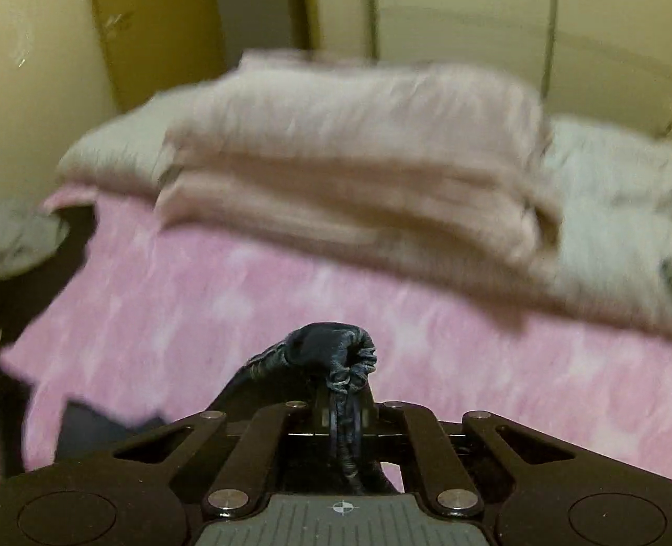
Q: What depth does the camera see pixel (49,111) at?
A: Approximately 1492 millimetres.
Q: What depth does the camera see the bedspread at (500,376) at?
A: Approximately 481 millimetres.
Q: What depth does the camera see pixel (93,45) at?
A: Approximately 1549 millimetres.
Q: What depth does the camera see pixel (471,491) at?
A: Approximately 59 millimetres.
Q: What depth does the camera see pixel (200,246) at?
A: Approximately 723 millimetres.
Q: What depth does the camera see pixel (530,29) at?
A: Approximately 1374 millimetres.
